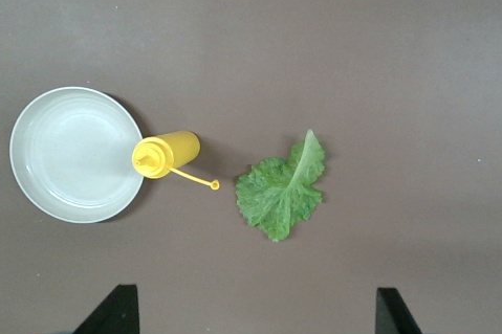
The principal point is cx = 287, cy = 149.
**Question:** From the gripper camera's point of view, where exactly is the yellow squeeze bottle? Please answer with x, y, z in mm using the axes x right, y up, z backward.
**Answer:** (-136, -6, -454)

**Question:** where is the green lettuce leaf relative to the camera? answer as x, y, z in mm, using x right, y up, z backward.
**Answer:** (-4, -57, -587)

